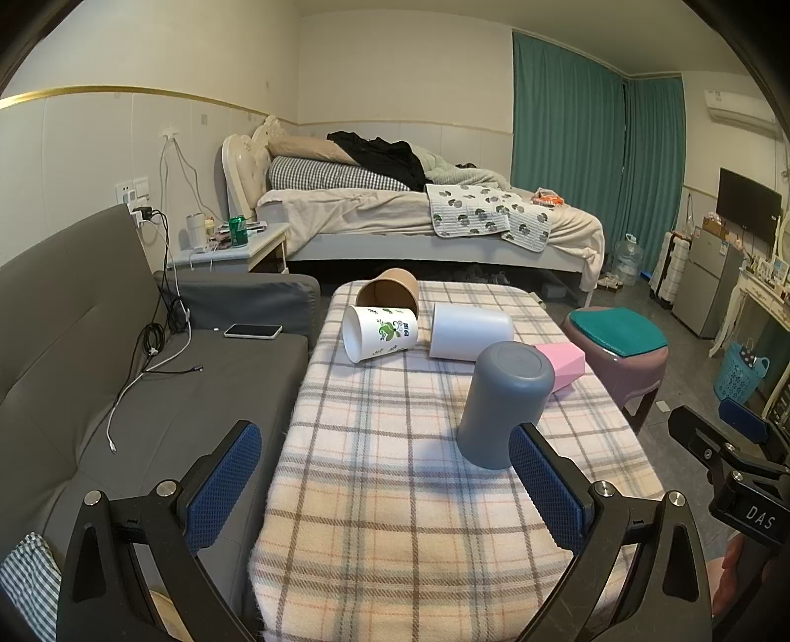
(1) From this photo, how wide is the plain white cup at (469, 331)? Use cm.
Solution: Around 7.0 cm across.
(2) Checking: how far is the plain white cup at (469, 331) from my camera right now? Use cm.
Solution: It's roughly 35.4 cm from the lens.
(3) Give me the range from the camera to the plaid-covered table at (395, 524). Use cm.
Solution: I'd say 20.7 cm.
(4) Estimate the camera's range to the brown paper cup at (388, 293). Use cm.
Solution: 43.0 cm or so.
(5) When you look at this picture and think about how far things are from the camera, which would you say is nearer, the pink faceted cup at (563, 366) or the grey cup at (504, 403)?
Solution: Should be the grey cup.
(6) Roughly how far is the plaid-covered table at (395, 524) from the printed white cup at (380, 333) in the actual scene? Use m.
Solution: The distance is about 0.215 m.
